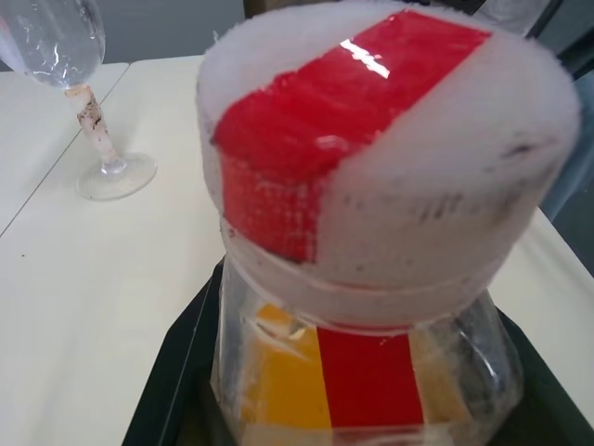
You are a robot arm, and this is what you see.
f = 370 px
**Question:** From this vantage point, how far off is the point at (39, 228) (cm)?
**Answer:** Roughly 29.6 cm.

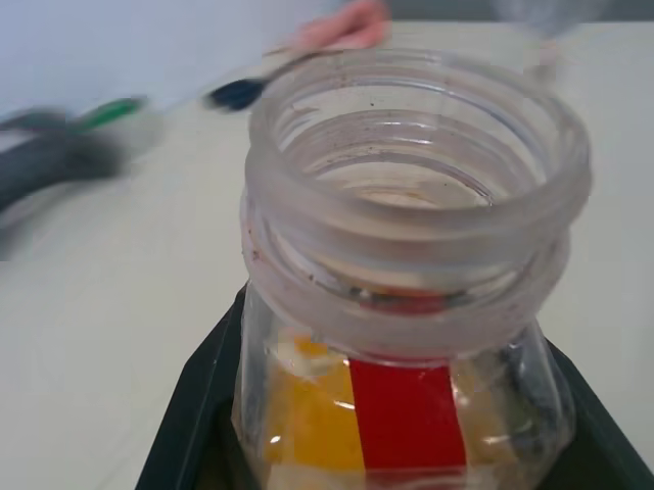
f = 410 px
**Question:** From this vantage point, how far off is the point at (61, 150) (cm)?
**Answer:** Roughly 42.2 cm.

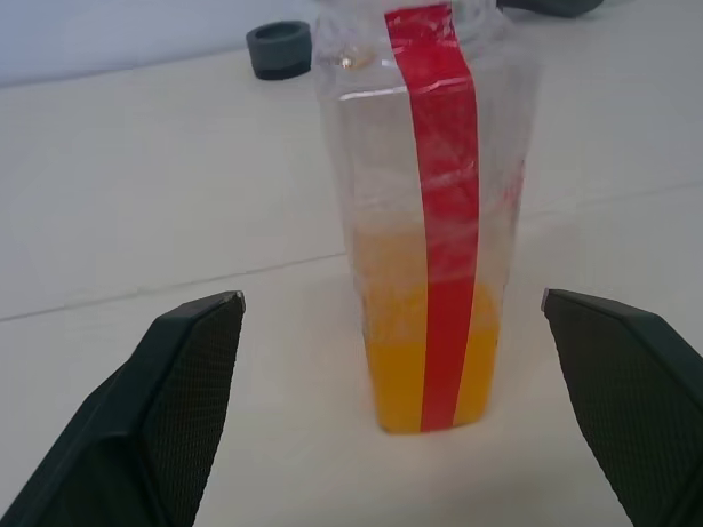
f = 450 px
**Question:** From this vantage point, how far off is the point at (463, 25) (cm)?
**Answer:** Roughly 9.9 cm.

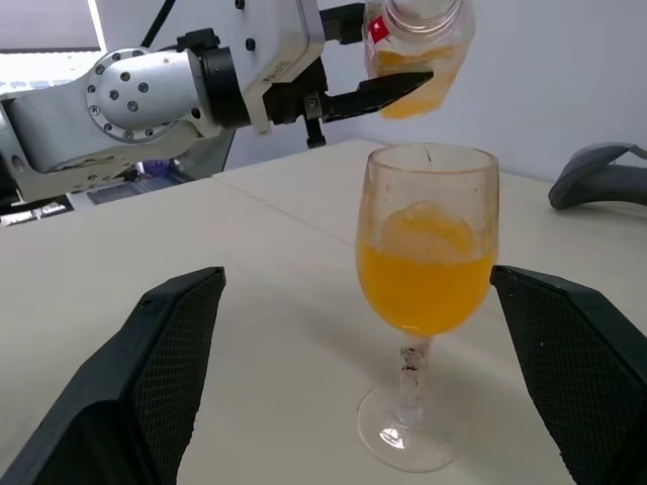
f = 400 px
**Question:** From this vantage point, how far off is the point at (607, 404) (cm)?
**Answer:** Roughly 6.2 cm.

